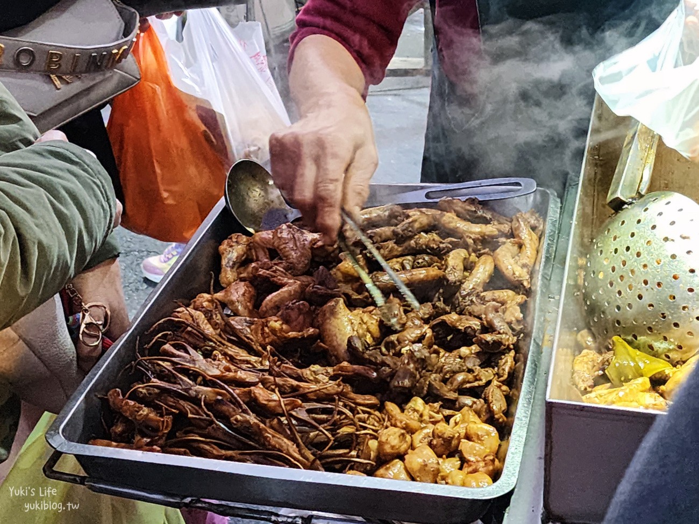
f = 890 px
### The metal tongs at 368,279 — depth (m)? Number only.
0.9

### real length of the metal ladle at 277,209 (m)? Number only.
0.4

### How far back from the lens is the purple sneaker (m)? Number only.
1.5

